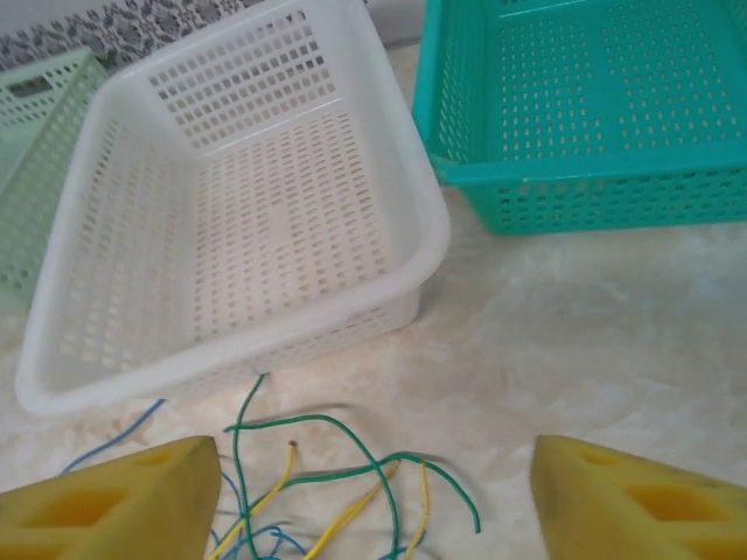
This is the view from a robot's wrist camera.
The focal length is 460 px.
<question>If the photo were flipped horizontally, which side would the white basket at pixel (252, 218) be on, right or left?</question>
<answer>Right</answer>
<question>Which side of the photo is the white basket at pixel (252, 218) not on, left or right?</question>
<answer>Right</answer>
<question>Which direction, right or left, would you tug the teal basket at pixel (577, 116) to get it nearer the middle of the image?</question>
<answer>Left</answer>
